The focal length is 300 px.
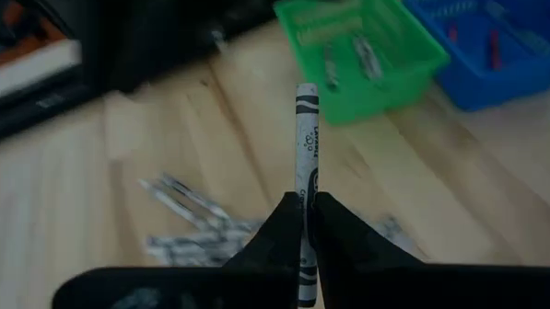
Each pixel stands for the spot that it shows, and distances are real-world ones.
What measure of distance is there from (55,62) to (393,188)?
494mm

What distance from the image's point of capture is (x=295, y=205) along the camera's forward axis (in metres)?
0.092

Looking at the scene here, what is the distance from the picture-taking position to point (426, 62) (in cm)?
25.4

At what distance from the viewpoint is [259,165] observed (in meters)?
0.281

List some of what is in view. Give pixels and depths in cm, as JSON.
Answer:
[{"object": "silver-grey crayon", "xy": [307, 144], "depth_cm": 10.7}]

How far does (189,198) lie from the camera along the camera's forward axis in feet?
0.902

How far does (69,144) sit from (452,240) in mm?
405

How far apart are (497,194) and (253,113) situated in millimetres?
227

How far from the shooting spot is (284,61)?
13.92 inches

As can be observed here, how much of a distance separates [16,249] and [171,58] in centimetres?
25.4

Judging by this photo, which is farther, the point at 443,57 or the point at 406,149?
the point at 406,149

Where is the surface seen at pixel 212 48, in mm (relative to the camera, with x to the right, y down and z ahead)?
(-78, -134, 376)

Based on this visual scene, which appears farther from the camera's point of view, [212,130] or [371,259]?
[212,130]

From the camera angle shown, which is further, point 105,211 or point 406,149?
point 105,211

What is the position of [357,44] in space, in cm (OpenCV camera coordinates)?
(9.2, -12.3, 32.9)

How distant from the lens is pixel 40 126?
0.387m

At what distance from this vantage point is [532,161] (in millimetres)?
227

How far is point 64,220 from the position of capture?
0.297m
